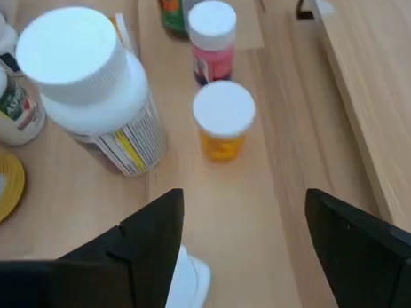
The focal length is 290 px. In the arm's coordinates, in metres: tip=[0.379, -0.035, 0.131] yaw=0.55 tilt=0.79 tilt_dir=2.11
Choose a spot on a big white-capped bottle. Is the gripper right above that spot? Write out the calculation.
Big white-capped bottle: at (85, 87)
Spot straight below the gripper: (232, 243)
Offset right in the image ≈ -0.079 m
Offset up in the image ≈ 0.060 m
Image right, in the arm's axes = (cos(yaw), sin(yaw)) = (cos(0.55), sin(0.55)) = (0.853, 0.523)
Image up, in the arm's axes = (-sin(yaw), cos(yaw)) = (-0.523, 0.853)
Move = offset right × image right + offset up × image up = -0.079 × (0.853, 0.523) + 0.060 × (-0.523, 0.853) = (-0.099, 0.010) m
New position = tip + move = (0.379, -0.035) + (-0.099, 0.010) = (0.280, -0.025) m
Distance to move = √((-0.099)² + 0.010²) = 0.100 m
Lined up (within 0.02 m)? 0.100 ≥ 0.02, so no
